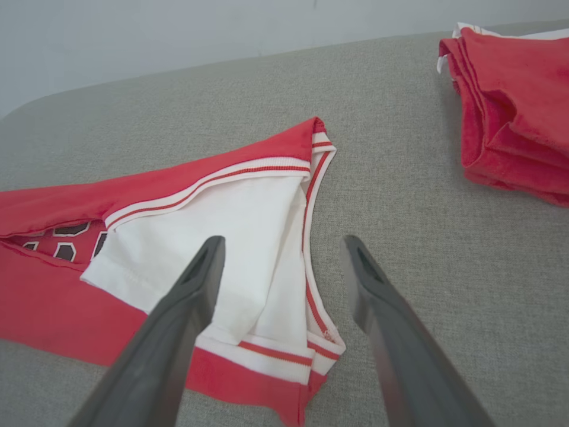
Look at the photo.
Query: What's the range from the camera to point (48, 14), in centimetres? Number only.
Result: 56
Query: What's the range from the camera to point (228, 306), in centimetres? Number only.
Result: 17
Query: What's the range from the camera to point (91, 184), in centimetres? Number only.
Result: 27
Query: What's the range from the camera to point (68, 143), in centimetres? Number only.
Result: 35
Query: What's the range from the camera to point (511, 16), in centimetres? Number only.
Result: 42
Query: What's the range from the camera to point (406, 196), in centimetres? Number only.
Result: 19
